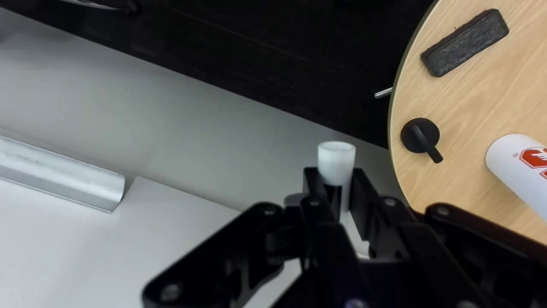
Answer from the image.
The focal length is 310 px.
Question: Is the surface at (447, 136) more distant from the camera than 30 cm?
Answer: yes

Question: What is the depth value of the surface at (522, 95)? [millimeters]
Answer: 572 mm

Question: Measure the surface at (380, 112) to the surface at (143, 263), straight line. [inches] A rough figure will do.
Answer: 47 in

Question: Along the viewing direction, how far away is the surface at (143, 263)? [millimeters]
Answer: 440 mm

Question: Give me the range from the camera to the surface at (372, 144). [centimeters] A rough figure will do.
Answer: 134 cm

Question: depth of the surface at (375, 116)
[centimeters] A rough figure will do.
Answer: 139 cm

